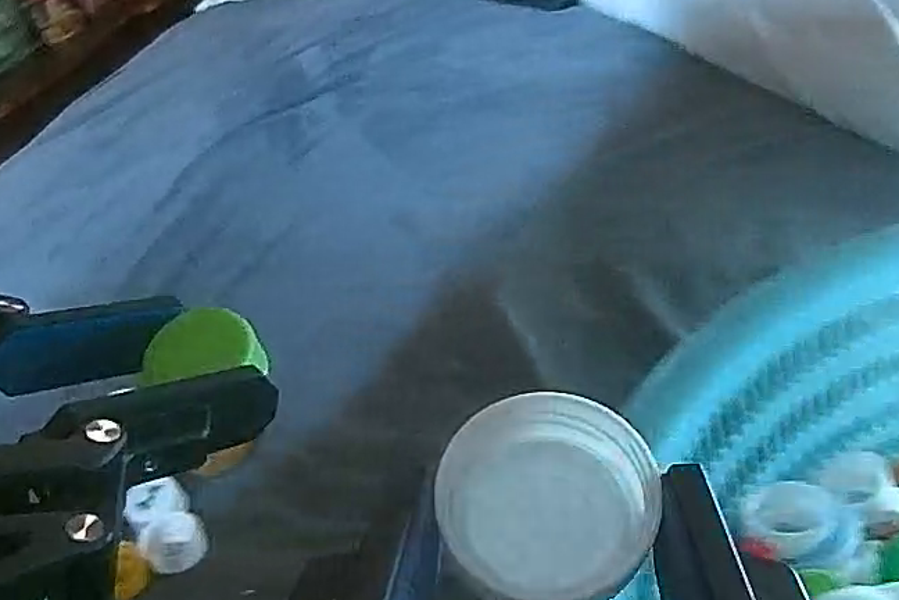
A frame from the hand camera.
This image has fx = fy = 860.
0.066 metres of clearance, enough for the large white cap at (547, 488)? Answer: yes
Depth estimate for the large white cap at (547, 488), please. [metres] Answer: 0.110 metres
